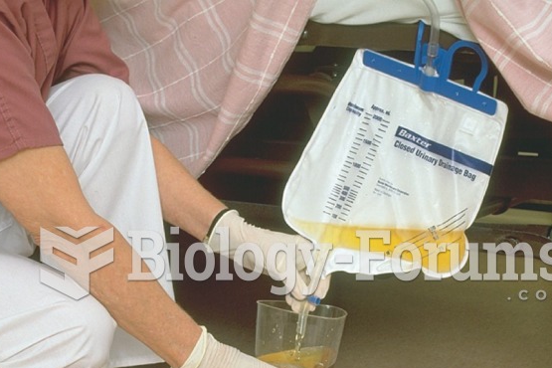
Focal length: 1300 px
How long is the blue bag hanger clip please?
1: 6 cm 2: 31 cm 3: 18 cm 4: 11 cm
3: 18 cm
I'm about to grab the urine drainage bag. How wide is it?
1: 13 cm 2: 24 cm 3: 44 cm
2: 24 cm
What is the length of the urine drainage bag at its widest or tallest, whichever is longer?
1: 17 cm 2: 36 cm
2: 36 cm
Distance between the urine drainage bag at (396, 166) and the blue bag hanger clip at (439, 71) please
1: 90 cm 2: 48 cm 3: 26 cm 4: 14 cm
4: 14 cm
Distance of the urine drainage bag from the lens?
1: 173 cm 2: 80 cm 3: 372 cm 4: 800 cm
1: 173 cm
What's the distance to the blue bag hanger clip from the camera position?
1: 68 cm 2: 107 cm 3: 168 cm 4: 44 cm
3: 168 cm
